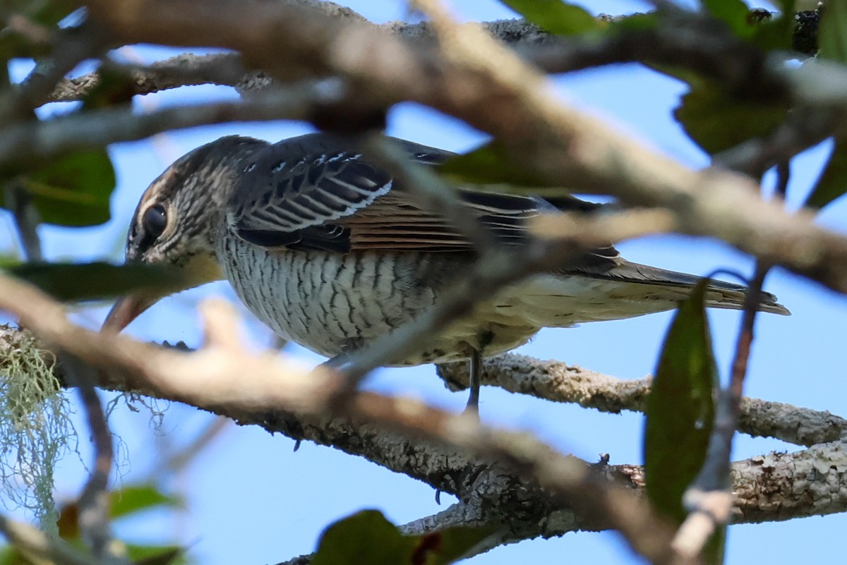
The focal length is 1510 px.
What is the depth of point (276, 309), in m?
0.434
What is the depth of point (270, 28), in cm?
20.0
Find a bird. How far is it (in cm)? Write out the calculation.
Pixel: (373, 254)
Edges: (134, 213), (784, 310)
Apparent size = sqrt((784 - 134)^2 + (310 - 213)^2) = 657 px
Physical size ≈ 18.7 cm
Depth = focal length * physical size / apparent size = 1510 * 18.7 / 657 = 43.0 cm
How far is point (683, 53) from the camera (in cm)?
20.7
